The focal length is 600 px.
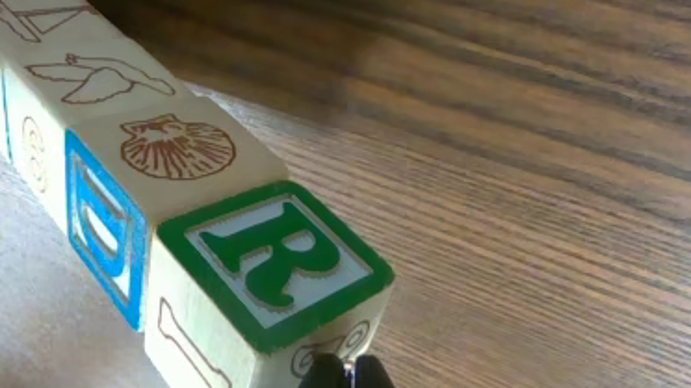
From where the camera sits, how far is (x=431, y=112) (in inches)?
5.17

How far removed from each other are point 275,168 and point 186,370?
0.129 ft

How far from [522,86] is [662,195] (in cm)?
3.4

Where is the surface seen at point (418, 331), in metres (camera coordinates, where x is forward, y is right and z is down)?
(0.162, 0.020, 0.036)

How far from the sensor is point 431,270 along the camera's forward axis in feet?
0.495

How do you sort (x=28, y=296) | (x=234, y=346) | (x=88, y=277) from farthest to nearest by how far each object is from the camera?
(x=28, y=296) > (x=88, y=277) > (x=234, y=346)

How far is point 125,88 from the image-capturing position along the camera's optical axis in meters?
0.125

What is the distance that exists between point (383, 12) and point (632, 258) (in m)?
0.073

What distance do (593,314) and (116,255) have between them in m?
0.100

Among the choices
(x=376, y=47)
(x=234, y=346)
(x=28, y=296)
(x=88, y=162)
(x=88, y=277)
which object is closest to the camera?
(x=234, y=346)

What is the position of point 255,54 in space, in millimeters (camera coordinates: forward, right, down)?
(148, -22, -35)

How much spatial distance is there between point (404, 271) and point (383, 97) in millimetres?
47

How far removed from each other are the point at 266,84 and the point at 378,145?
0.108ft

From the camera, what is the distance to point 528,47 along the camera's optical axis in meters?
0.115

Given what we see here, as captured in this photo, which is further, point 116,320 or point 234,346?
point 116,320

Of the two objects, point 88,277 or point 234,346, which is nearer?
point 234,346

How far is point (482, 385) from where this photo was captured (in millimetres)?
160

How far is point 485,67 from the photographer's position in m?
0.121

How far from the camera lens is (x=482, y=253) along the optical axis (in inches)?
5.57

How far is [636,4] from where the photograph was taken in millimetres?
103

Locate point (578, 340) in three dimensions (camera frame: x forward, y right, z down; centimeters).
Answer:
(13.9, 5.3, 3.3)

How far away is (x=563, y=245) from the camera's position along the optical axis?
13.0 cm

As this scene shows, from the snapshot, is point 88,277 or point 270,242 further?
point 88,277
